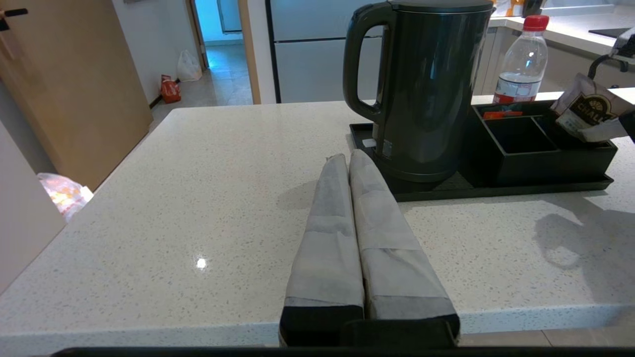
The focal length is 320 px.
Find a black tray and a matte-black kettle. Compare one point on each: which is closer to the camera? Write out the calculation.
Black tray: pixel (459, 187), depth ≈ 49.6 cm
Matte-black kettle: pixel (435, 29), depth ≈ 38.7 cm
Compare the depths: 38.7 < 49.6
Closer to the camera: matte-black kettle
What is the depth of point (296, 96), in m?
2.008
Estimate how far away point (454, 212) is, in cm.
45.1
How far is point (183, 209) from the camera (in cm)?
47.1
